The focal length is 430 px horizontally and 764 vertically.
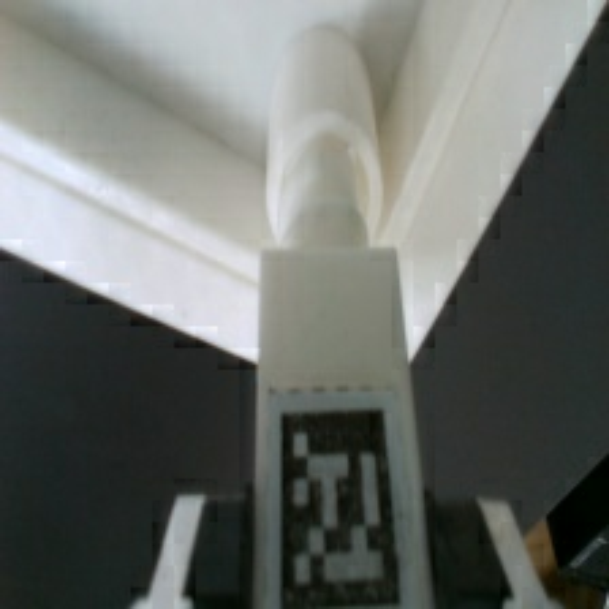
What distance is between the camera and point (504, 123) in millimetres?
110

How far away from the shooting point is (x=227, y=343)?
0.145 m

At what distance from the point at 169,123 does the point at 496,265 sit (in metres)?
0.125

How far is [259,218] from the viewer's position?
0.137 metres

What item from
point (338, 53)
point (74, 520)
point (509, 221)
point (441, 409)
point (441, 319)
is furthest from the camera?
point (74, 520)

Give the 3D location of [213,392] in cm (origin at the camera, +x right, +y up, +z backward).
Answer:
(-4.5, -2.5, -20.3)

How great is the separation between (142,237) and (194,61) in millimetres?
34

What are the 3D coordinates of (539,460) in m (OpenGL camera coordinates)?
(0.123, -0.048, -0.229)

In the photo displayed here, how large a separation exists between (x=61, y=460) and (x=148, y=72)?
6.00 inches

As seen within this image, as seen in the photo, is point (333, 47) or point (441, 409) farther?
point (441, 409)

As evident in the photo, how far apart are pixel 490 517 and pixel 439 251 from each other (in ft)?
0.197

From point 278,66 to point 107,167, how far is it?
0.052 meters

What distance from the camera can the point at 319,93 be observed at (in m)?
0.113

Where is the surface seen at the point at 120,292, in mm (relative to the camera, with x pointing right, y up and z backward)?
(-59, 1, -135)

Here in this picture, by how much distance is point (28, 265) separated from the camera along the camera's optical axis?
169mm

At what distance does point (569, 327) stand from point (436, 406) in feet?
0.196

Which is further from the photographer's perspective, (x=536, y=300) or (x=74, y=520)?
(x=74, y=520)

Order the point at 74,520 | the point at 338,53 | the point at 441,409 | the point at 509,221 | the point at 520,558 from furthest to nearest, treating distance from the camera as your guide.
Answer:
the point at 74,520 → the point at 441,409 → the point at 509,221 → the point at 338,53 → the point at 520,558

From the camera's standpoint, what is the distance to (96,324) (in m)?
0.184

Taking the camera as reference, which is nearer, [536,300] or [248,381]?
[536,300]

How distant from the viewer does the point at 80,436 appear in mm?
218

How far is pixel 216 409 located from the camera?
0.686 feet

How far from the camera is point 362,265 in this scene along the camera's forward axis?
0.271 ft
